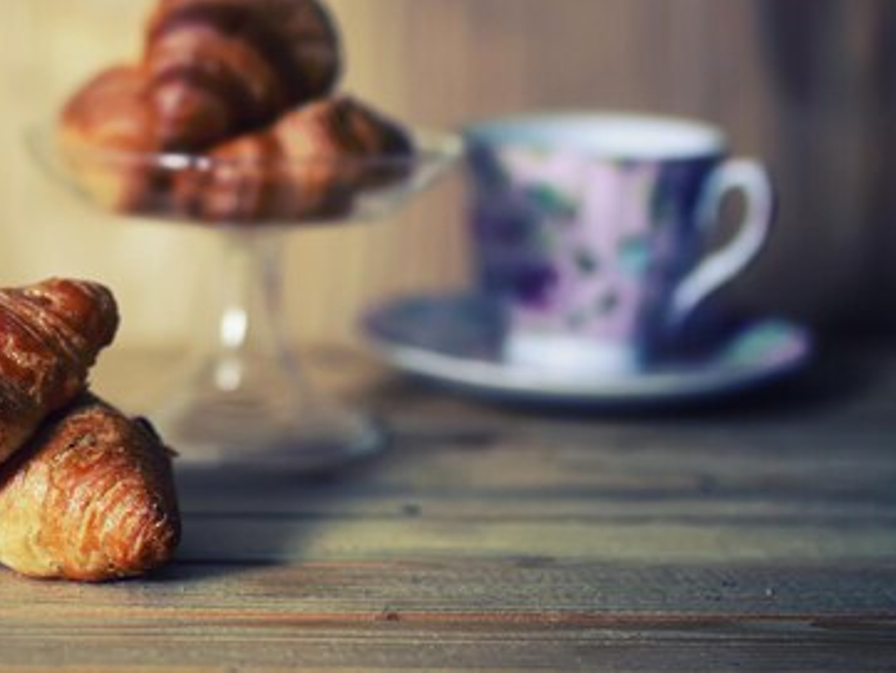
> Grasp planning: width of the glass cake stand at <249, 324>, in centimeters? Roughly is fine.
12 centimeters, roughly.
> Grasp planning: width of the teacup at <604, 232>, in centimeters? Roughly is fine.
8 centimeters, roughly.
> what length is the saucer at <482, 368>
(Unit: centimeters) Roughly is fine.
14 centimeters or so.
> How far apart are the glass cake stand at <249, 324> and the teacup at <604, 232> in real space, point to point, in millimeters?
approx 117 millimeters
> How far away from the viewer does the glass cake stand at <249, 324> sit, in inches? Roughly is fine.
The glass cake stand at <249, 324> sits about 35 inches away.
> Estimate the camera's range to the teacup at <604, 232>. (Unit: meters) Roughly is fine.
Approximately 0.89 meters.
